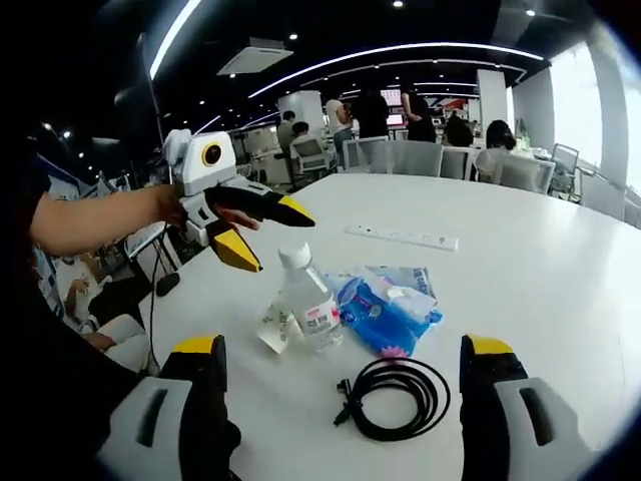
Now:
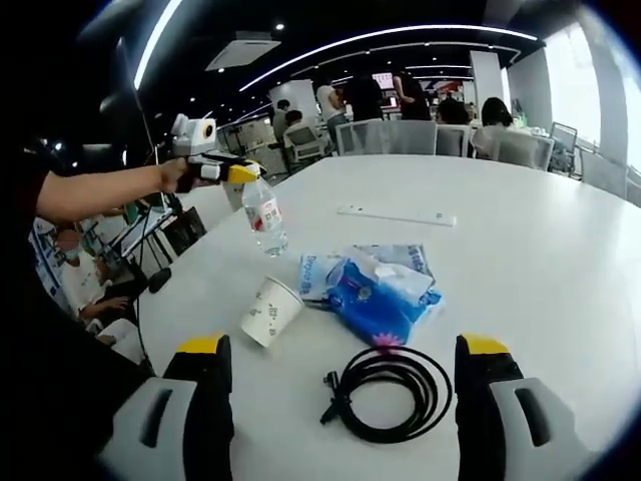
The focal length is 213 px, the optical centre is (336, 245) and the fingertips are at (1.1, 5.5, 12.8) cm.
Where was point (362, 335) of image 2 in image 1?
[372, 347]
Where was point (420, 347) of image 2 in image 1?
[423, 359]
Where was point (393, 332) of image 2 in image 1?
[400, 345]
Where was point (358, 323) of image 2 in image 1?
[368, 337]
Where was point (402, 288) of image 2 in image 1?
[409, 308]
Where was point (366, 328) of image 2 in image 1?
[376, 341]
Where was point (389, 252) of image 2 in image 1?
[396, 273]
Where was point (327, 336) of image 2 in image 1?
[339, 347]
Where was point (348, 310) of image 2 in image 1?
[360, 325]
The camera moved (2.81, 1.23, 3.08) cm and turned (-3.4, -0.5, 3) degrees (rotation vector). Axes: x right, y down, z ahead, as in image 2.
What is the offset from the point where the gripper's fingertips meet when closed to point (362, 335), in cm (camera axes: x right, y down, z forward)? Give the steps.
In image 1: (372, 347)
Lens distortion: too large to triangulate
Estimated depth ≈ 26.7 cm
Right of the camera ≈ 3.5 cm
Down from the camera ≈ 12.1 cm
Offset = (right, down, depth) − fingertips = (3.5, 12.1, 26.7) − (1.1, 5.5, 12.8) = (2.4, 6.6, 13.9) cm
Between the fingers? no
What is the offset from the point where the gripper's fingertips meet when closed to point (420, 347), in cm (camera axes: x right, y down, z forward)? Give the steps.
In image 1: (423, 359)
Lens distortion: too large to triangulate
Estimated depth ≈ 23.1 cm
Right of the camera ≈ 10.6 cm
Down from the camera ≈ 12.9 cm
Offset = (right, down, depth) − fingertips = (10.6, 12.9, 23.1) − (1.1, 5.5, 12.8) = (9.5, 7.4, 10.3) cm
Between the fingers? no
